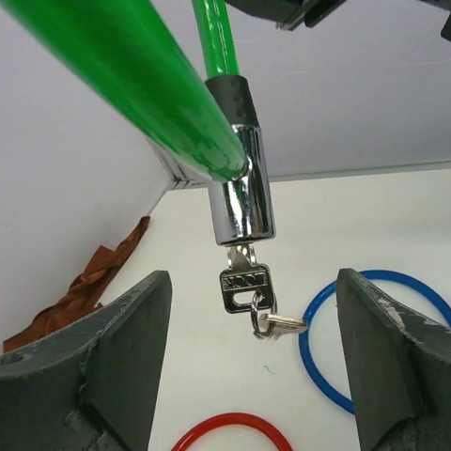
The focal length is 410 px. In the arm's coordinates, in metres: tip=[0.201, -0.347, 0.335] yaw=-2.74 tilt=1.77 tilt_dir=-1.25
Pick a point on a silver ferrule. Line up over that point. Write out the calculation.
Silver ferrule: pixel (241, 207)
Going straight down, the gripper lands at: (254, 277)
Gap right in the image ≈ 0.007 m (measured in the arm's xy plane; from this camera angle, the point appears left of the landing spot)
Gap up in the image ≈ 0.004 m
Image right, in the arm's axes = (cos(yaw), sin(yaw)) = (cos(-2.74), sin(-2.74)) = (-0.920, -0.391)
Image up, in the arm's axes = (-sin(yaw), cos(yaw)) = (0.391, -0.920)
Move = gap right · image right + gap up · image up = 0.007 · (-0.920, -0.391) + 0.004 · (0.391, -0.920) = (-0.005, -0.006) m
Target = tip + move = (0.201, -0.347) + (-0.005, -0.006) = (0.196, -0.353) m
Distance to move = √((-0.005)² + (-0.006)²) = 0.008 m
Lined up before moving (within 0.02 m)? 0.008 < 0.02, so yes
